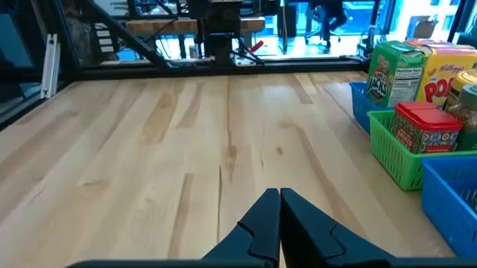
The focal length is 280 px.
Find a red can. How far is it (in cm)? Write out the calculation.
Pixel: (426, 126)
Edges: (392, 127), (460, 127)
Size in pixels = 460 - 392 = 68 px
True size ≈ 7.1 cm
Depth = focal length * true size / size in pixels = 280 * 7.1 / 68 = 29.2 cm
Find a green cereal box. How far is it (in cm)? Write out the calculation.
Pixel: (399, 60)
Edges: (387, 105), (402, 43)
Size in pixels = sqrt((402 - 387)^2 + (105 - 43)^2) = 64 px
True size ≈ 8.7 cm
Depth = focal length * true size / size in pixels = 280 * 8.7 / 64 = 38.1 cm
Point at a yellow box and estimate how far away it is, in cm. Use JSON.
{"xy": [453, 59], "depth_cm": 37.0}
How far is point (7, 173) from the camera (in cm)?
36.0
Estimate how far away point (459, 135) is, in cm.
30.0
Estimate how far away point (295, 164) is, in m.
0.37
